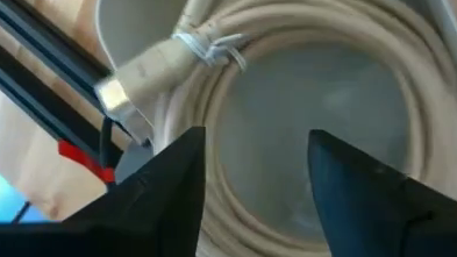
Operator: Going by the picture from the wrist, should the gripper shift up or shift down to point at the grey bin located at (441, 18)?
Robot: up
